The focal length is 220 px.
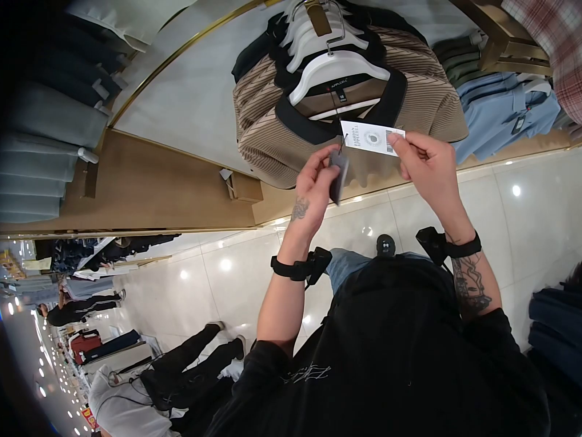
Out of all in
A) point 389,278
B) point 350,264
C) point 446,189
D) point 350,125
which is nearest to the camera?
point 446,189

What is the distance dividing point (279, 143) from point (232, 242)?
4.685 ft

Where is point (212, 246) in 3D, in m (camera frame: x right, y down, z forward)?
(-0.687, 0.232, 1.848)

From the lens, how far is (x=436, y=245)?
28.5 centimetres

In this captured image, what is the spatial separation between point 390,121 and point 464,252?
252 millimetres

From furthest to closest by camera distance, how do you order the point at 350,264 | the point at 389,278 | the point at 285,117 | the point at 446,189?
the point at 350,264 → the point at 389,278 → the point at 285,117 → the point at 446,189

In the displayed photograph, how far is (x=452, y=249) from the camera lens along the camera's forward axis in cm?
26.7

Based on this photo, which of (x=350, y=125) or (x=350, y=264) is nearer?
(x=350, y=125)

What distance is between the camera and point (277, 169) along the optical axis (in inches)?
22.30

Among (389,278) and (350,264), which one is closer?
(389,278)

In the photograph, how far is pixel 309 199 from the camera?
1.074 ft

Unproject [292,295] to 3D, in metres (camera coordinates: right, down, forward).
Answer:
(-0.001, 0.130, 0.361)

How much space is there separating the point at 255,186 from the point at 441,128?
124.2 centimetres

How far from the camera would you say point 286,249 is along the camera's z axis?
1.153 feet

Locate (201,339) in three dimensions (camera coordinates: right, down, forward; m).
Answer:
(-0.816, 1.011, 1.616)

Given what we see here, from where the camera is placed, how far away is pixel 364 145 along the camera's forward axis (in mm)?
314

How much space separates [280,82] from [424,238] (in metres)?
0.364

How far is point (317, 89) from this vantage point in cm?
32.6

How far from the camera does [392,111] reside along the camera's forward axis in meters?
0.313

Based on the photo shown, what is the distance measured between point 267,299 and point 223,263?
5.146ft

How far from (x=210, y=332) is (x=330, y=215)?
1.477 metres

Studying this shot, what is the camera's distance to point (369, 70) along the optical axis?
0.249 meters
